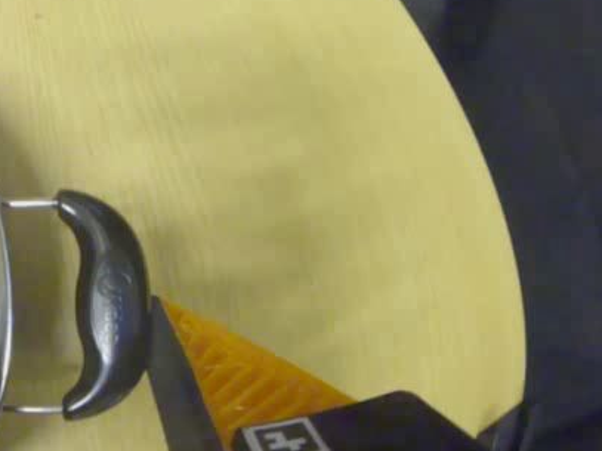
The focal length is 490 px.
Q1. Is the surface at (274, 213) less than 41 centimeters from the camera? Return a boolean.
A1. true

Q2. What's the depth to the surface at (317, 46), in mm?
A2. Estimated at 278 millimeters.

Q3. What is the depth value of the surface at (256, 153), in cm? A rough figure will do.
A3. Roughly 24 centimeters from the viewpoint.

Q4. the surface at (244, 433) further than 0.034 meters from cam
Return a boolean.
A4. true

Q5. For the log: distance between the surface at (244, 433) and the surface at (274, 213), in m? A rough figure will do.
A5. Best guess: 0.16 meters.

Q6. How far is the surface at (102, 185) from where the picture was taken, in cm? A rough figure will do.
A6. 20 centimeters, roughly.

